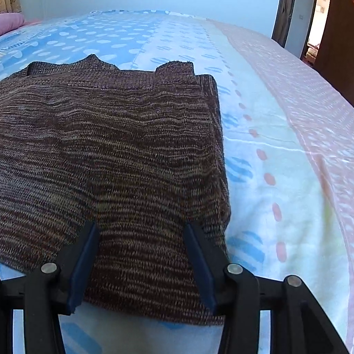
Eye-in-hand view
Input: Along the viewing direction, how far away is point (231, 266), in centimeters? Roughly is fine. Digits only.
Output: 8
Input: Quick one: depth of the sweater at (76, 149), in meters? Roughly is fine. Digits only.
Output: 0.15
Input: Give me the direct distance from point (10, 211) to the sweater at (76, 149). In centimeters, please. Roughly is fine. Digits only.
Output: 7
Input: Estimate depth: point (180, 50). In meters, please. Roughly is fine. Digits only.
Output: 0.36
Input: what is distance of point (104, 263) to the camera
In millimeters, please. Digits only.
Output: 98
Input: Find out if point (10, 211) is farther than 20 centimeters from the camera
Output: No.
